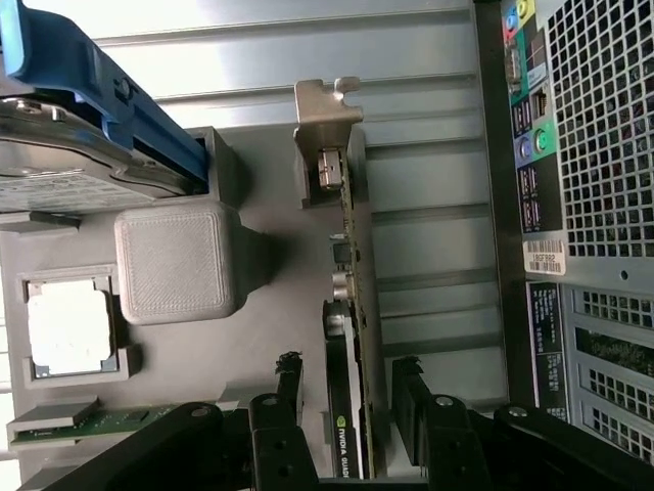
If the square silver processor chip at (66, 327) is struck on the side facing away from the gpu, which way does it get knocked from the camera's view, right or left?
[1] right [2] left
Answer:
1
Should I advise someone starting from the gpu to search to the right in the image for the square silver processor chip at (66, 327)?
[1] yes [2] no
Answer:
2
